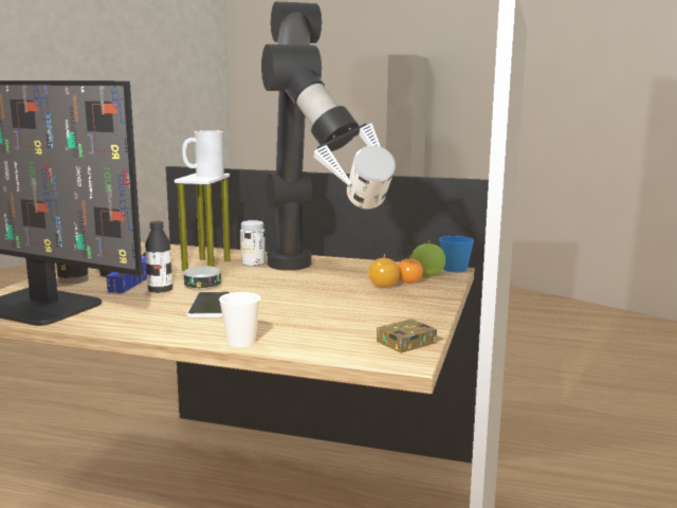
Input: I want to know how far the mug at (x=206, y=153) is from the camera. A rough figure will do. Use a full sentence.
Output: From the viewpoint of this photo, the mug at (x=206, y=153) is 168 cm away.
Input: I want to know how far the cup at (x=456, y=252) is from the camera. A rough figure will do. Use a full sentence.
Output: From the viewpoint of this photo, the cup at (x=456, y=252) is 168 cm away.
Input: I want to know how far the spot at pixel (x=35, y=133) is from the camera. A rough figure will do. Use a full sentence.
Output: From the viewpoint of this photo, the spot at pixel (x=35, y=133) is 131 cm away.
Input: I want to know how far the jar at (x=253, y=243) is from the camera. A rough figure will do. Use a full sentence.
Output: From the viewpoint of this photo, the jar at (x=253, y=243) is 173 cm away.
